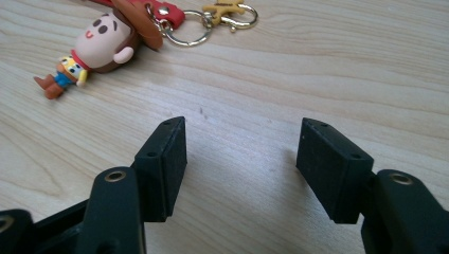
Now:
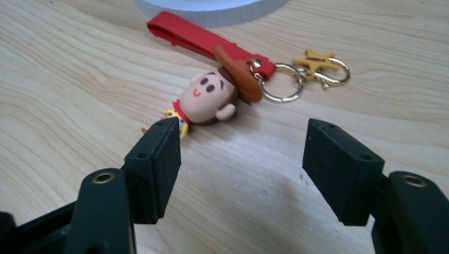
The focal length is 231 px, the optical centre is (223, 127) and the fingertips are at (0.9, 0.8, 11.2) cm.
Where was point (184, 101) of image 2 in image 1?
[77, 44]
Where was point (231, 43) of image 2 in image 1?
out of view
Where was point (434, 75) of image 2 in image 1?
[334, 16]
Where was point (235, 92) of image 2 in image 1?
[132, 34]
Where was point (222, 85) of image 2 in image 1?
[116, 25]
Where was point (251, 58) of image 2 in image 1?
[158, 5]
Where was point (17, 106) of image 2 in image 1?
out of view
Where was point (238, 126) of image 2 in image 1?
[143, 71]
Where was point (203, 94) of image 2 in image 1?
[96, 36]
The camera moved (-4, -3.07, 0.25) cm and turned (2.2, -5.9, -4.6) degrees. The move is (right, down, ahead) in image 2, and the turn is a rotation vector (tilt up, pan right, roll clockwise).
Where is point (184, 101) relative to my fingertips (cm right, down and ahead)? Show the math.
In image 1: (77, 44)
Lens distortion: small
Without the rotation = (77, 44) rotated by (-2.2, 5.9, 4.6) degrees = (116, 48)
Shift in x = 116 - 184 = -68 px
Pixels from centre = 116 - 223 = -107 px
Depth = (focal length · move right - pixels from centre · move ahead) / shift = (231 · (-4) - (-107) · 0.25) / (-68) = (-924 - (-26.75)) / (-68) = -897.25 / (-68) = 13.2 cm
Right of the camera = (x - centre x) · depth / focal length = (184 - 223) · 13.2 / 231 = -2.2 cm
Down from the camera = (y - centre y) · depth / focal length = (101 - 127) · 13.2 / 231 = -1.5 cm
Offset = (right, down, depth) - fingertips = (-2.2, -1.5, 13.2) - (0.9, 0.8, 11.2) = (-3.1, -2.3, 2.0) cm
Would closing now pinch that exact spot? no
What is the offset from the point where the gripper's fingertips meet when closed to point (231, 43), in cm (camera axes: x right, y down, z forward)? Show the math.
In image 1: out of view, so can't triangulate
Depth by eye ≈ 16.5 cm
Right of the camera = (x - centre x) · depth / focal length = (231 - 223) · 16.5 / 231 = 0.6 cm
Down from the camera = (y - centre y) · depth / focal length = (43 - 127) · 16.5 / 231 = -6.0 cm
Offset = (right, down, depth) - fingertips = (0.6, -6.0, 16.5) - (0.9, 0.8, 11.2) = (-0.3, -6.8, 5.3) cm
Would closing now pinch that exact spot? no
